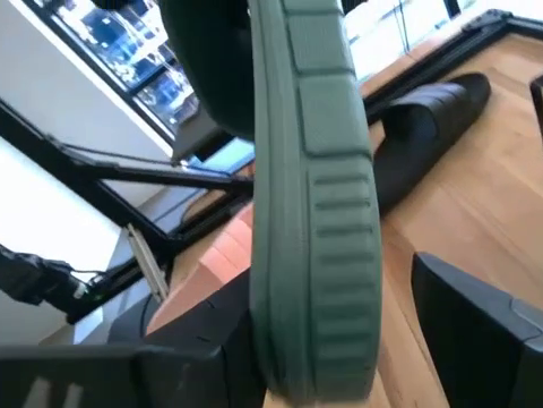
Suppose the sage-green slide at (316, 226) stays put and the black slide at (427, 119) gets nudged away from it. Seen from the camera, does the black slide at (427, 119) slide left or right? Right
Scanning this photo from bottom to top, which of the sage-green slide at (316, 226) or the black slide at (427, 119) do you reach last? The black slide
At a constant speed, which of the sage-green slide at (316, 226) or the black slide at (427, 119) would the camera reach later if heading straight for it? The black slide
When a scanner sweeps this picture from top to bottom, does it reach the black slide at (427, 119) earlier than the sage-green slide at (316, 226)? Yes
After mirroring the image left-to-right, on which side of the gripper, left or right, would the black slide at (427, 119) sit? Left
